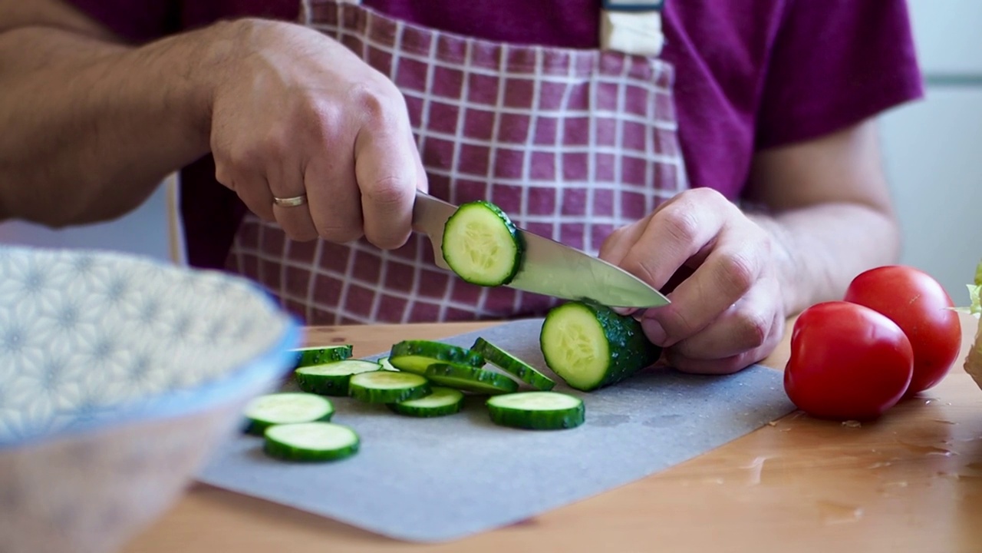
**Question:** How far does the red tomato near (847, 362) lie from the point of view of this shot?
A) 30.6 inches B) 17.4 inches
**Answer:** A)

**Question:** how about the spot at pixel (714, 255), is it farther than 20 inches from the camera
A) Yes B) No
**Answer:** A)

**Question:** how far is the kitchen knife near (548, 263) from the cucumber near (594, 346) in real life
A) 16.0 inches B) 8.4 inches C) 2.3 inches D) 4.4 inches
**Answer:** C)

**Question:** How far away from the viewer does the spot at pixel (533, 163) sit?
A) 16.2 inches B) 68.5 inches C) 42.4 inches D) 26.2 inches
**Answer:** C)

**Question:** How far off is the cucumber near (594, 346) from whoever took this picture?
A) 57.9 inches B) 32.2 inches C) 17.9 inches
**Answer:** B)

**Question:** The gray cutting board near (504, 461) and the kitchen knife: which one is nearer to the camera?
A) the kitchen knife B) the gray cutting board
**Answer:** B)

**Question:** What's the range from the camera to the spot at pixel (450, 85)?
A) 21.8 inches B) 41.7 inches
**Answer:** B)

